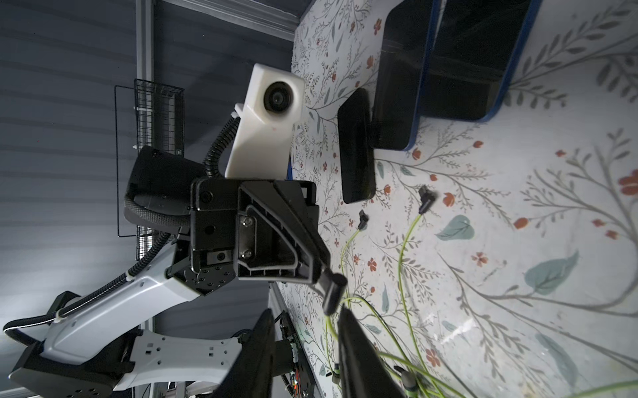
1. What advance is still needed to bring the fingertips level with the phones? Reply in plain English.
Still 24.3 centimeters.
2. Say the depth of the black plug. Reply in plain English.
Roughly 9.5 centimeters from the viewpoint.
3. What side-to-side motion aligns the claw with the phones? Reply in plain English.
6.5 centimeters right, roughly.
